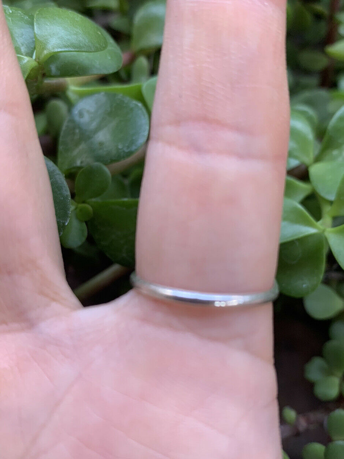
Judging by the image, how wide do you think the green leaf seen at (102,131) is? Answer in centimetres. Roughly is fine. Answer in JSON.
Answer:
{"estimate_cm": 1}
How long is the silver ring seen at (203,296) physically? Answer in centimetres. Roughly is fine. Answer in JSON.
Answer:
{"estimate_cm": 2}
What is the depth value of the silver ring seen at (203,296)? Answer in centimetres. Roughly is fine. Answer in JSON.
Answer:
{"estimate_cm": 9}
